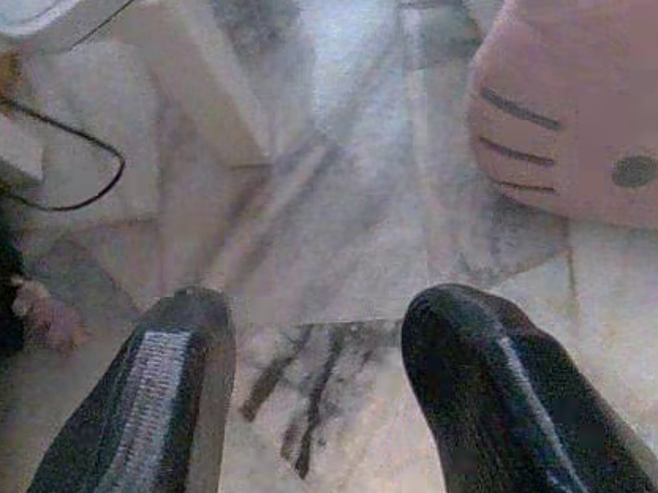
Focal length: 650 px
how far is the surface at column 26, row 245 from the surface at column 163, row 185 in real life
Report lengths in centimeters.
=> 19.2 centimeters
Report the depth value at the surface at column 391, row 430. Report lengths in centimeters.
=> 65.0 centimeters
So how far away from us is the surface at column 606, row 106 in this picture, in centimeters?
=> 48.4 centimeters
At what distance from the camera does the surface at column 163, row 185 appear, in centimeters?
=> 75.1 centimeters
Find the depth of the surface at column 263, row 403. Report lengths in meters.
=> 0.674 meters
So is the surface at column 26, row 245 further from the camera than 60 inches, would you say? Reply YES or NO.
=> NO
